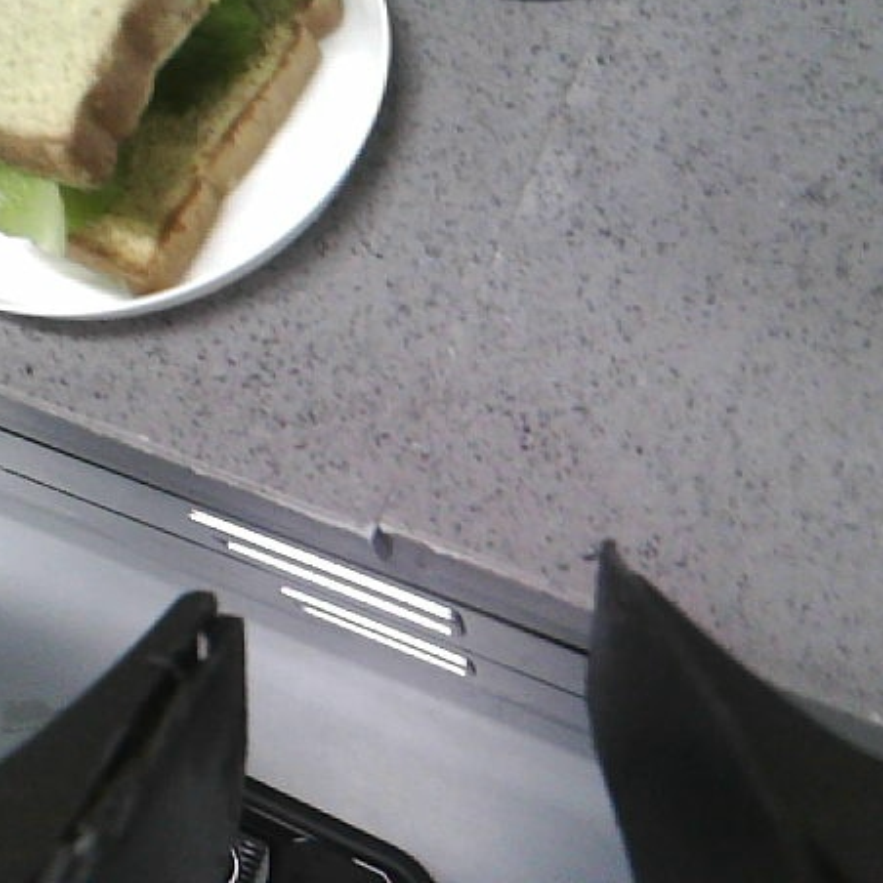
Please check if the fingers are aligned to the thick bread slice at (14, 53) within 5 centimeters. No
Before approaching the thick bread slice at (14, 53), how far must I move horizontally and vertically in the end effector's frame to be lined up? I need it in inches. Left 4.2 inches, then up 2.5 inches
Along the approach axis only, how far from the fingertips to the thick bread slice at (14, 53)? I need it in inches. 7.1 inches
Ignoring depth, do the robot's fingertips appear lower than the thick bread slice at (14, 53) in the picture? Yes
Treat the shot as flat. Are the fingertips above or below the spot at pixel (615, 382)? Below
